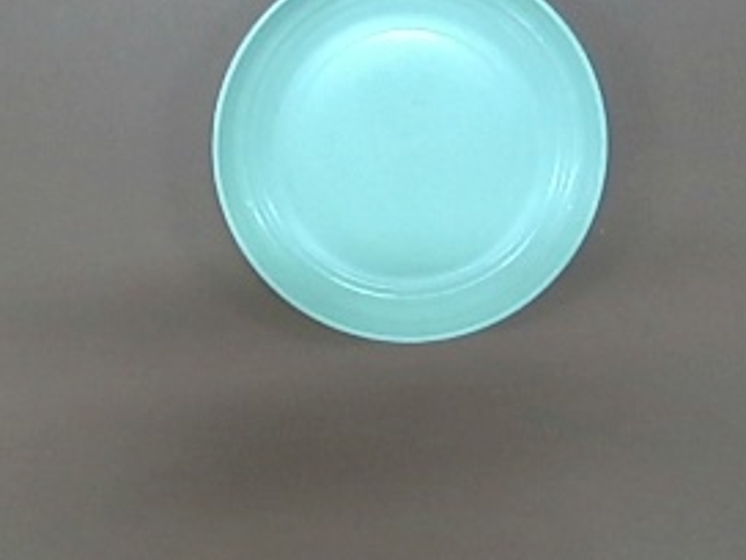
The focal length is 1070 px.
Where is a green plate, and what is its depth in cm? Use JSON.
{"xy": [412, 105], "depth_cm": 54.8}
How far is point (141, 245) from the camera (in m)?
0.57
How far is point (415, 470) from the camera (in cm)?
58.7
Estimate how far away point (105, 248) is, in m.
0.57
